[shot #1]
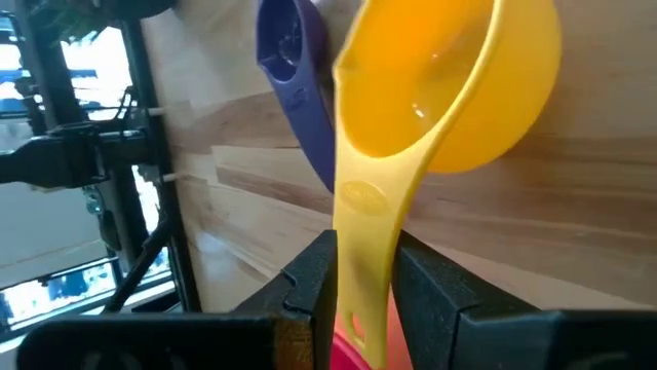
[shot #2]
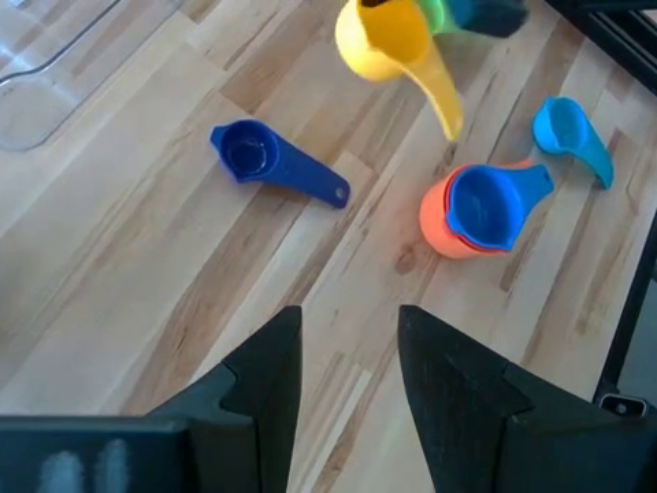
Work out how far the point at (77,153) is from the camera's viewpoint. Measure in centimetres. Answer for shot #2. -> 36
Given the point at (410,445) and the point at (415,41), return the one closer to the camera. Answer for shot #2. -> point at (415,41)
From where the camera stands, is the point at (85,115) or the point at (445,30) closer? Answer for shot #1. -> point at (445,30)
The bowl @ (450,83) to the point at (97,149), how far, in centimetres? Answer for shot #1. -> 54
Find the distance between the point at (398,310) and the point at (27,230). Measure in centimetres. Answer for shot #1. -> 279
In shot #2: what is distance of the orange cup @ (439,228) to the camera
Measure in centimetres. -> 40
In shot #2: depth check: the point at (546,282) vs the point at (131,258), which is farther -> point at (546,282)
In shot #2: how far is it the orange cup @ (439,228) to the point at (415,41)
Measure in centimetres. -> 16
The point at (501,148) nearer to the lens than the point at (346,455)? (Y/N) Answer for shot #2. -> N.
